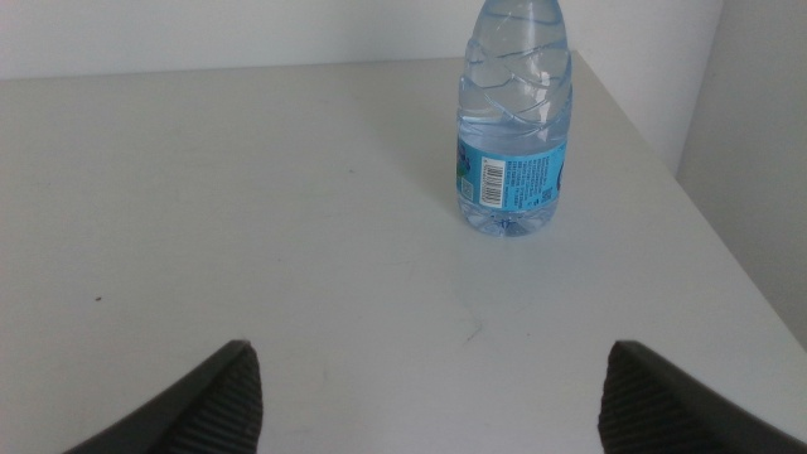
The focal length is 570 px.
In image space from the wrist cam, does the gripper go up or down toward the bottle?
up
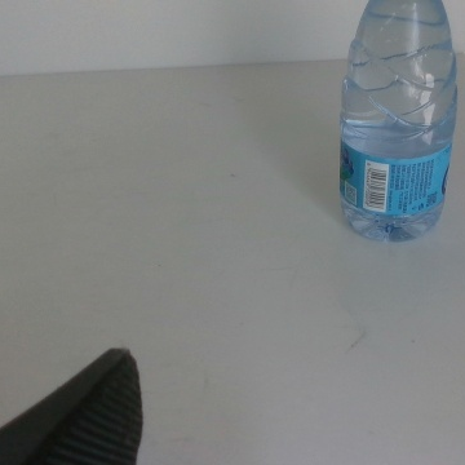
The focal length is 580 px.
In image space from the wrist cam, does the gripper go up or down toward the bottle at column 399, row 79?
up
